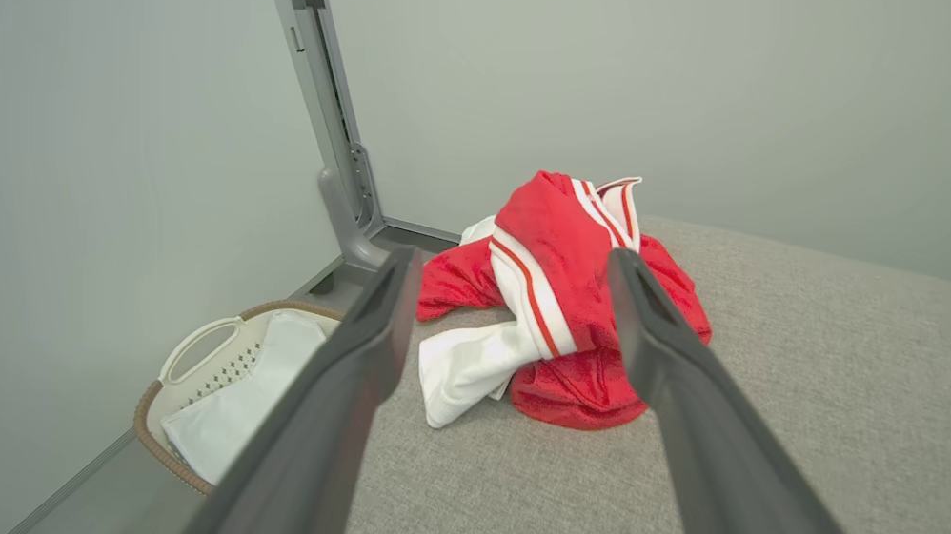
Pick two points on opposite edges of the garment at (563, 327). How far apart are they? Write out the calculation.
Real size ≈ 14.4 cm
Edges: (562, 424), (565, 175)
Size in the image = √((565 - 562)² + (424 - 175)²) = 249 px
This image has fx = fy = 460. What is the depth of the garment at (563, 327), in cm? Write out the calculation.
Distance = focal length · real size / size in the image = 460 · 14.4 / 249 = 26.6 cm
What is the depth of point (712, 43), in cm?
52.8
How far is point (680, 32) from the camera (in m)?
0.537
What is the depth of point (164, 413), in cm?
52.9
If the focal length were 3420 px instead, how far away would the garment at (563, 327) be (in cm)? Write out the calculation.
Distance = focal length · real size / size in the image = 3420 · 14.4 / 249 = 197.8 cm
